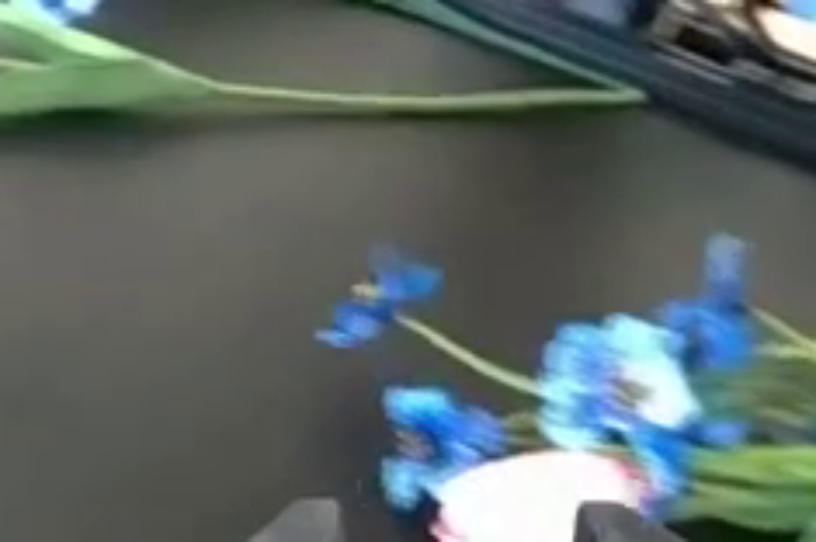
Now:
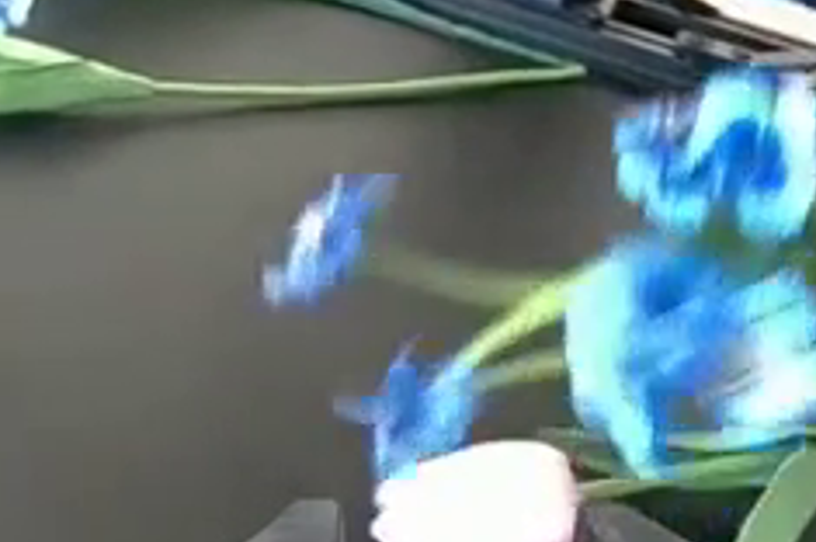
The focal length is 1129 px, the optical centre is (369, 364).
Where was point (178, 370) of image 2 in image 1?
[236, 384]
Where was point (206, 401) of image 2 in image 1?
[264, 419]
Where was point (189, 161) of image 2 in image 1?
[246, 167]
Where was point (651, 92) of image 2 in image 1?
[706, 119]
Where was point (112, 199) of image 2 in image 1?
[170, 203]
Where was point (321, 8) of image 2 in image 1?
[379, 15]
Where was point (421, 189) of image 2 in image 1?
[477, 207]
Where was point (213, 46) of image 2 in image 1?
[270, 48]
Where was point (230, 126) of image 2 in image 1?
[287, 133]
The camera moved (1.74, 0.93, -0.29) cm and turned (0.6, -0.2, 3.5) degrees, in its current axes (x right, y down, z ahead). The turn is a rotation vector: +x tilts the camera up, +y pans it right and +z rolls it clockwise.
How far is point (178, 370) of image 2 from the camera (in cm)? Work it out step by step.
Same point in image 1: (236, 384)
Lens distortion: small
Without the rotation = (236, 384) rotated by (-0.6, 0.2, -3.5) degrees = (242, 404)
Parallax in x = 242 - 178 = 64 px
Pixels from centre = 242 - 369 = -127 px
Depth = (focal length · move right - pixels from centre · move ahead) / parallax = (1129 · 1.74 - (-127) · (-0.29)) / 64 = (1964.46 - 36.83) / 64 = 1927.63 / 64 = 30.1 cm
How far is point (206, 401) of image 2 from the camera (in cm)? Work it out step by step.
Same point in image 1: (264, 419)
Lens distortion: small
Without the rotation = (264, 419) rotated by (-0.6, 0.2, -3.5) degrees = (272, 437)
Parallax in x = 272 - 206 = 66 px
Pixels from centre = 272 - 369 = -97 px
Depth = (focal length · move right - pixels from centre · move ahead) / parallax = (1129 · 1.74 - (-97) · (-0.29)) / 66 = (1964.46 - 28.13) / 66 = 1936.33 / 66 = 29.3 cm
